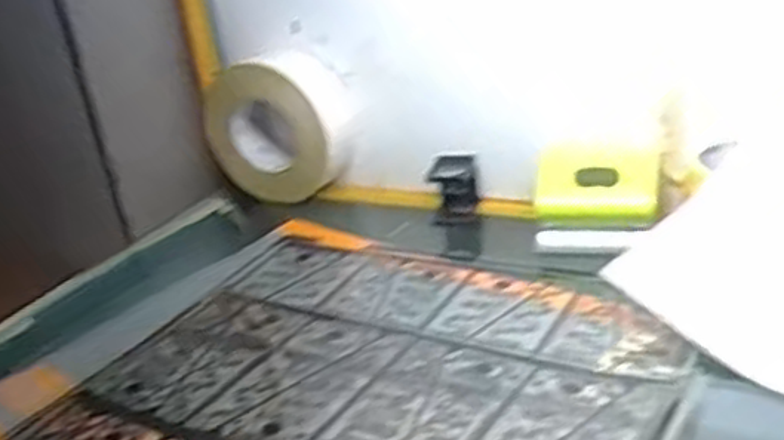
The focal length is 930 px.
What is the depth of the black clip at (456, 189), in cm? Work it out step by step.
Edges: (453, 153), (453, 218)
Real size: about 6.2 cm
Size in the image = 218 - 153 = 65 px
Distance from the camera = focal length * real size / size in the image = 930 * 6.2 / 65 = 88.7 cm
